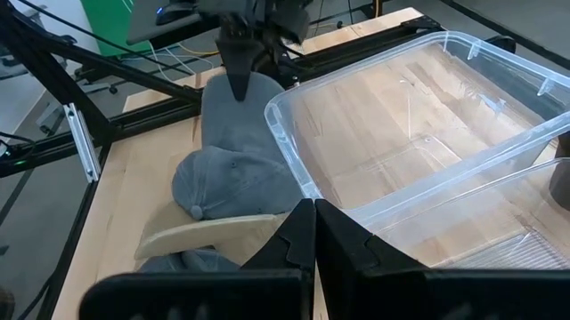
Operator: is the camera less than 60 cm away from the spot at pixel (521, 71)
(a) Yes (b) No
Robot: (a) Yes
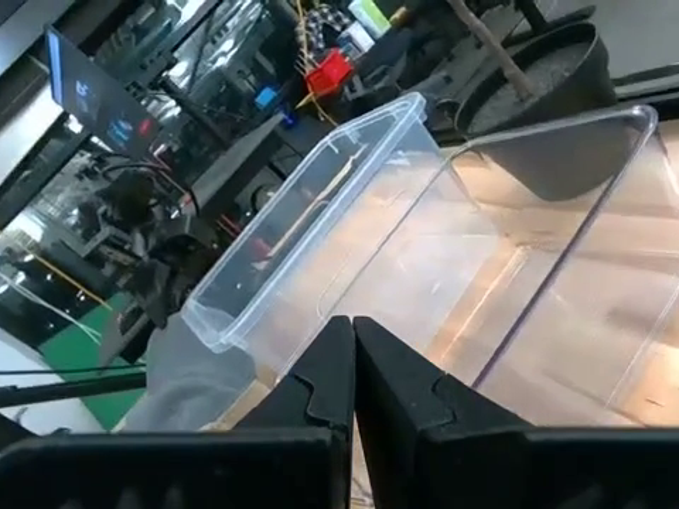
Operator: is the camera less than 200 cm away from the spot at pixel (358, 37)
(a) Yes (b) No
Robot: (b) No
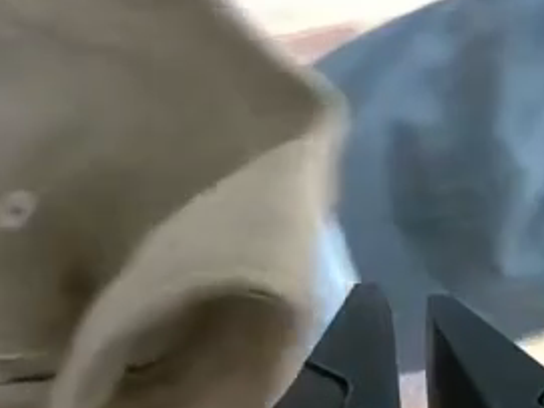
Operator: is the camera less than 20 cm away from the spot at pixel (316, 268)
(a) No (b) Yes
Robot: (b) Yes
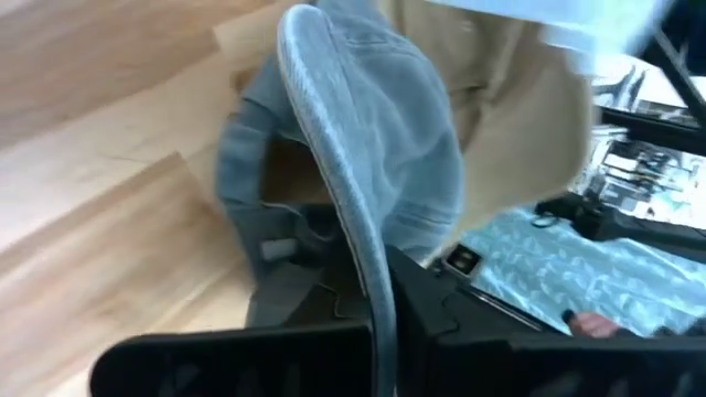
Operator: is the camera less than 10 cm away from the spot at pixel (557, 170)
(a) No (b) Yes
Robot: (a) No
